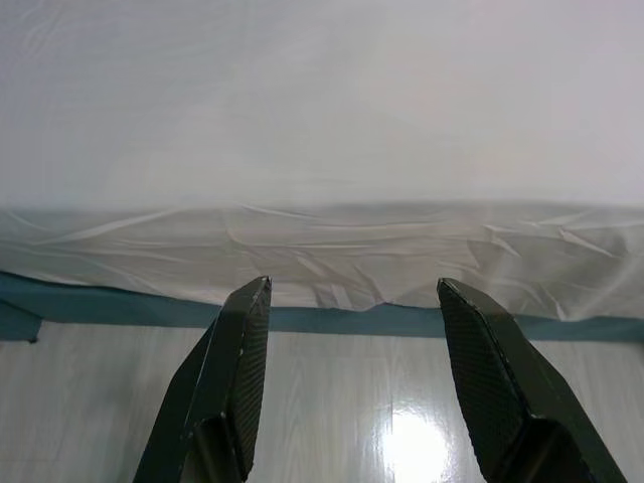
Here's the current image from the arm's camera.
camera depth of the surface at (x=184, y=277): 0.506 metres
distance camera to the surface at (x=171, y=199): 0.404 metres
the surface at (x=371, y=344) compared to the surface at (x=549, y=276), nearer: The surface at (x=549, y=276)
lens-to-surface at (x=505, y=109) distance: 0.420 metres
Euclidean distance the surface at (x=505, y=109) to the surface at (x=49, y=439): 0.862 metres
